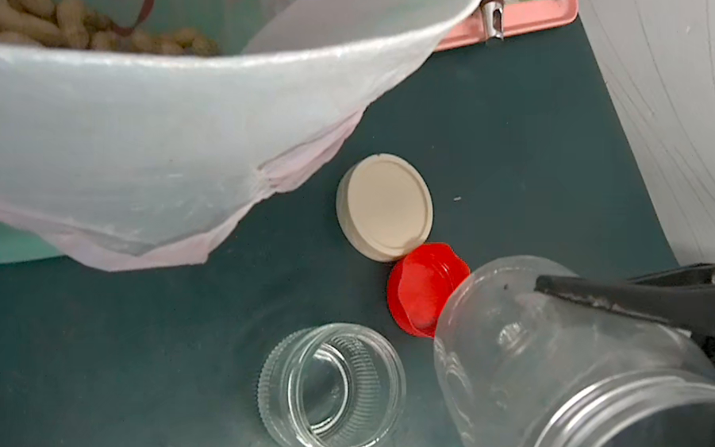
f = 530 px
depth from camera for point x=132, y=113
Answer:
Approximately 134 mm.
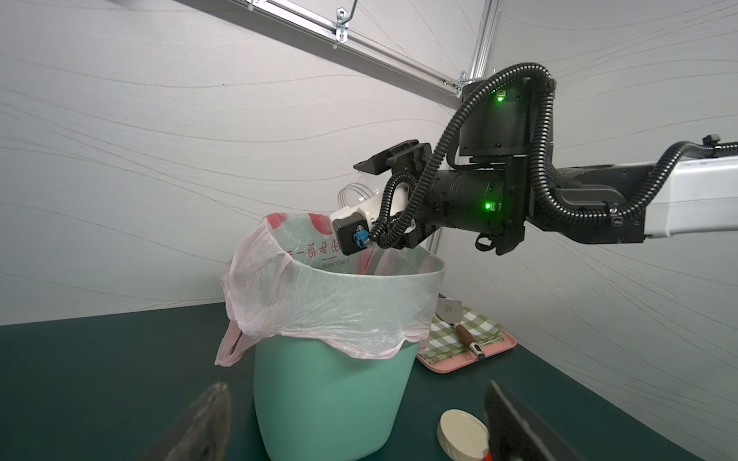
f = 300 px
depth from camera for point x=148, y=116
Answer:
Approximately 488 mm.
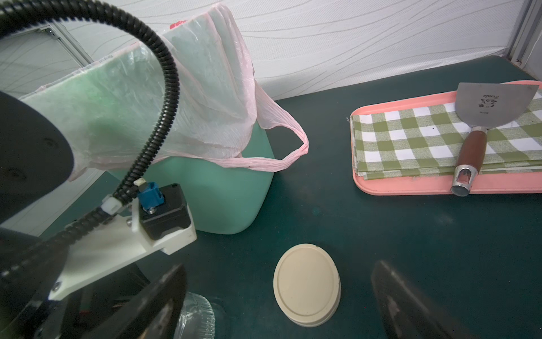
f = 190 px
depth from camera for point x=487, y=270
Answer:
Approximately 195 mm.
